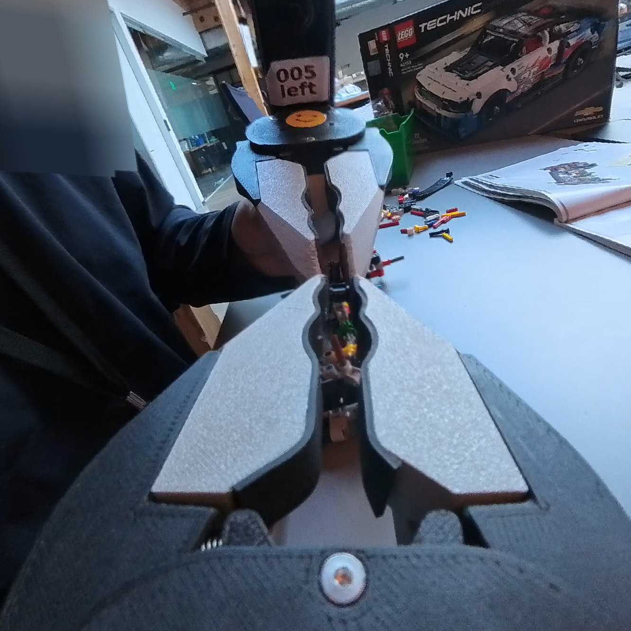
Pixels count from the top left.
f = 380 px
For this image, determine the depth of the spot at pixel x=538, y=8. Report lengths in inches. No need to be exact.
Maybe 25 in.
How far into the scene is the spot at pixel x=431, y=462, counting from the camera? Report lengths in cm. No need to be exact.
The camera is 7 cm from the spot at pixel x=431, y=462.
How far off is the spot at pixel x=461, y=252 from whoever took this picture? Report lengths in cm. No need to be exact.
40 cm.
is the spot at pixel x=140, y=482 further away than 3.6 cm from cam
Yes.
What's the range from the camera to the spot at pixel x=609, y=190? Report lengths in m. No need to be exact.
It's 0.37 m away.
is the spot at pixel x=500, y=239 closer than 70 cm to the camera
Yes.
